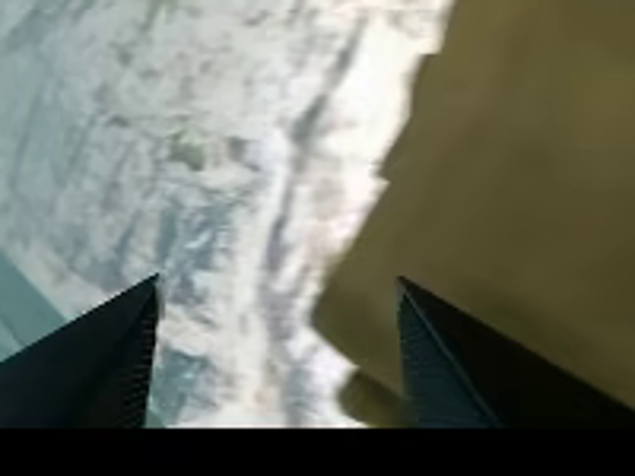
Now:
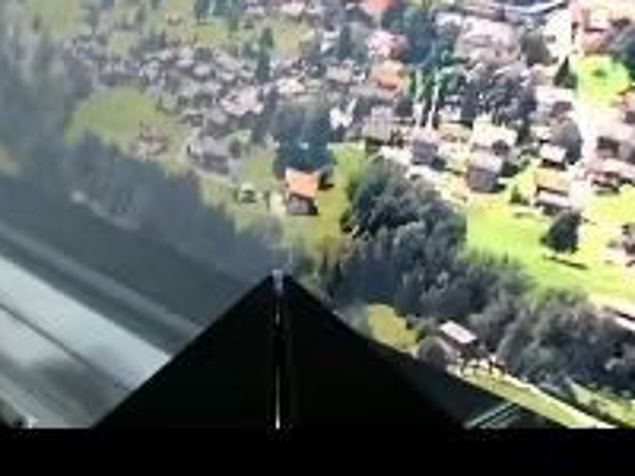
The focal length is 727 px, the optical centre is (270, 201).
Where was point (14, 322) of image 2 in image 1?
out of view
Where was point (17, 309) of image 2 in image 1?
out of view
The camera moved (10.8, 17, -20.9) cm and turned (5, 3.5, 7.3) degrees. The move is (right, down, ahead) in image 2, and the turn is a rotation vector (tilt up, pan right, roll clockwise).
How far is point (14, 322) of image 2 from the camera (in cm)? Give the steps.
In image 1: out of view, so can't triangulate
Depth ≈ 61.8 cm
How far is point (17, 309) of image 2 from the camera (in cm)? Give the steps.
In image 1: out of view, so can't triangulate
Depth ≈ 61.2 cm
